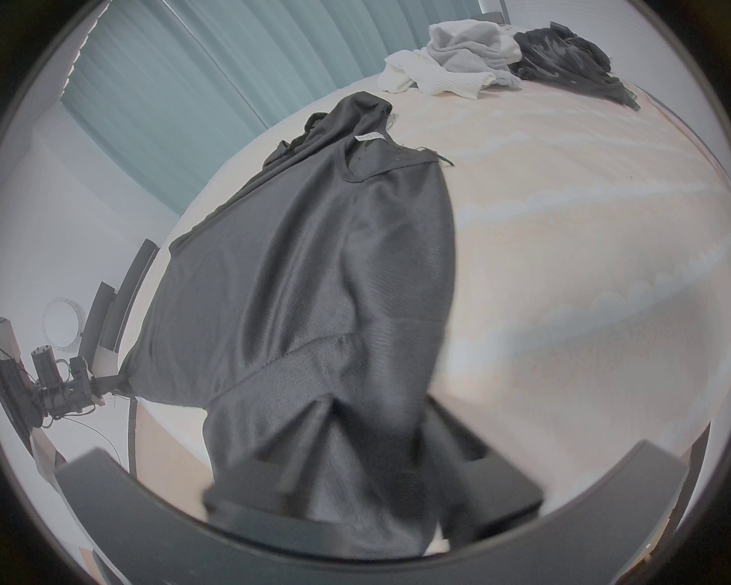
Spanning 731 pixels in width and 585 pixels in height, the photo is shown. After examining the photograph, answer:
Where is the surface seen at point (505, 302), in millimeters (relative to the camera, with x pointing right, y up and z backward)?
(64, -4, -78)

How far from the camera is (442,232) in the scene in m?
0.106

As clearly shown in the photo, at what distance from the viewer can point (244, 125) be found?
1.088 meters

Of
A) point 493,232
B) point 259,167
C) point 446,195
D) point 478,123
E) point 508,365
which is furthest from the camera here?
point 259,167

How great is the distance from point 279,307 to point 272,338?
0.028 m

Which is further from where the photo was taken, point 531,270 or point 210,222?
point 210,222

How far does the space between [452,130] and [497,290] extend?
0.179 m

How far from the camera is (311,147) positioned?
0.252 meters

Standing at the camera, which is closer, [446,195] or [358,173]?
[446,195]

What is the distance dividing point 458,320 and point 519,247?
0.052 meters

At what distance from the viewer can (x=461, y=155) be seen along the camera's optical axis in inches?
5.17

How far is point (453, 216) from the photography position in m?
0.109

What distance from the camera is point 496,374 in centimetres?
6.8

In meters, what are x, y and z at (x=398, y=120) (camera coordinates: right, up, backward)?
(0.045, 0.230, -0.209)

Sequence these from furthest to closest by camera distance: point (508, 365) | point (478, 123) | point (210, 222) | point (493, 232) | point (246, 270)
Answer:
point (210, 222) > point (246, 270) > point (478, 123) > point (493, 232) > point (508, 365)

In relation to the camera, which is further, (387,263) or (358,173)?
(358,173)

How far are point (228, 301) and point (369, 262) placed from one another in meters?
0.200

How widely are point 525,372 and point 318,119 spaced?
0.419 metres

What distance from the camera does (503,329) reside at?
74 millimetres

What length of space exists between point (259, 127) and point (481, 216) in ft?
5.972

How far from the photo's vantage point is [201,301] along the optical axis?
0.842 feet

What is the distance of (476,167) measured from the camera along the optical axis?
0.120 m

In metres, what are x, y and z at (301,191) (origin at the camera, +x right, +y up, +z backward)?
(-0.064, 0.102, -0.181)
